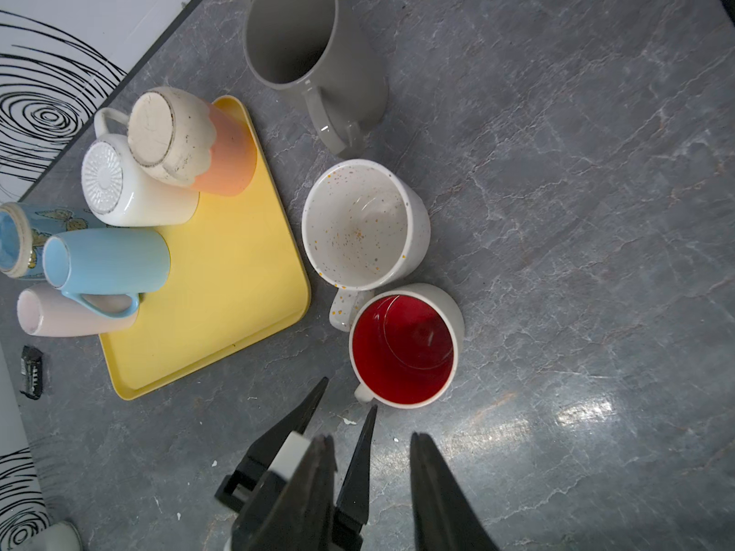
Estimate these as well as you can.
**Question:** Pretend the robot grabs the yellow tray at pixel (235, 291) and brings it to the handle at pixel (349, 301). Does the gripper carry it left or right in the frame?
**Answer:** right

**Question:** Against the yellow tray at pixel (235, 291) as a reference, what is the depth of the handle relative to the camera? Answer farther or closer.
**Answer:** closer

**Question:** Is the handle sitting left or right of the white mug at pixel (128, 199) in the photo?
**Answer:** right

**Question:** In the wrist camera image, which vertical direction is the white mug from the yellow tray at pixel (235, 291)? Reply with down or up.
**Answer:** up

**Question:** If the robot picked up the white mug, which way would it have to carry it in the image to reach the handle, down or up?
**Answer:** down

